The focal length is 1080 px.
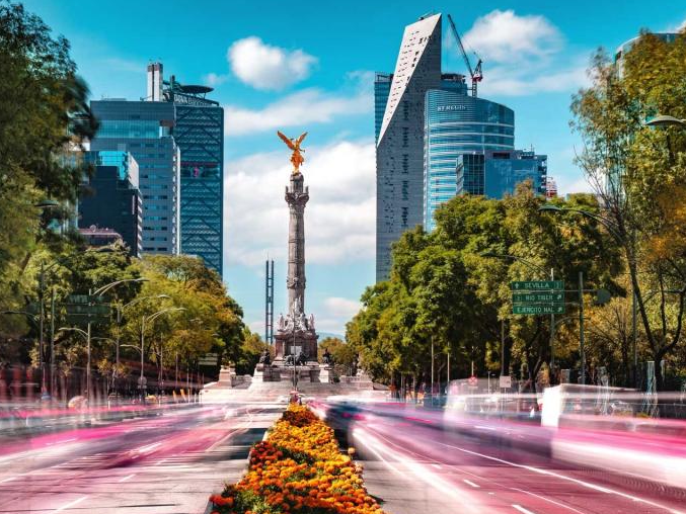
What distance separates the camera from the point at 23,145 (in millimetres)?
37816

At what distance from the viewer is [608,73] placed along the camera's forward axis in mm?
42099

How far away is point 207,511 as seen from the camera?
13499 millimetres

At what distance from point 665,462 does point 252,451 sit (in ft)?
39.9

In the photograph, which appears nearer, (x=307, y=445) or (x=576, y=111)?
(x=307, y=445)

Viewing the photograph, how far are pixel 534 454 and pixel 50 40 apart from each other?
2344cm

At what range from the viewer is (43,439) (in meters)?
42.8

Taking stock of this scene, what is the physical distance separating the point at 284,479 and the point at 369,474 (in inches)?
521

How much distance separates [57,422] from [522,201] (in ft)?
95.4

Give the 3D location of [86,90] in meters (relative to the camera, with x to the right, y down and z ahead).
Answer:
(-10.90, -7.09, 45.61)

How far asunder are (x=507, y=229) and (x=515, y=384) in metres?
11.5

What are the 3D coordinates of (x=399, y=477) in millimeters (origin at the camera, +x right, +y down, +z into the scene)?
(1311, 5103, 25030)

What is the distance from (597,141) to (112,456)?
2204cm

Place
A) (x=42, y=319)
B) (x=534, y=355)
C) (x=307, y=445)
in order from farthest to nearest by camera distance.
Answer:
(x=534, y=355) → (x=42, y=319) → (x=307, y=445)

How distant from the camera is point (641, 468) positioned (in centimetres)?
2703

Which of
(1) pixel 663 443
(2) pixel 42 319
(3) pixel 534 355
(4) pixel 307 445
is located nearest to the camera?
(4) pixel 307 445

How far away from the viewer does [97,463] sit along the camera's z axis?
3011cm

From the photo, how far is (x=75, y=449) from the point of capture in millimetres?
37898

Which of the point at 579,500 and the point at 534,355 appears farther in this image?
the point at 534,355

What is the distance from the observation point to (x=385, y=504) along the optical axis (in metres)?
18.6

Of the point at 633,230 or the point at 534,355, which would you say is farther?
the point at 534,355

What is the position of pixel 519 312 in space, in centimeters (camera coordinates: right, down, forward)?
(913, 287, 5634)

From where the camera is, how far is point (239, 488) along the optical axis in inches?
456
